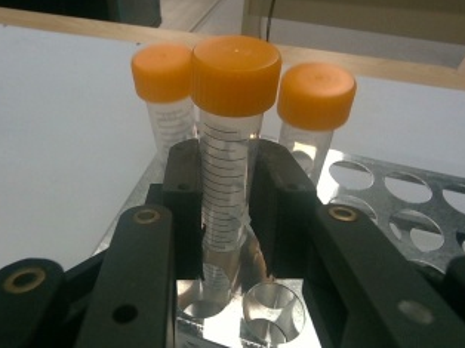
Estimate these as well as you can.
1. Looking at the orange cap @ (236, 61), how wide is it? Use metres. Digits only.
0.017
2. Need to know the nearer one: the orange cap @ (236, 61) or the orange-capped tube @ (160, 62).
orange cap
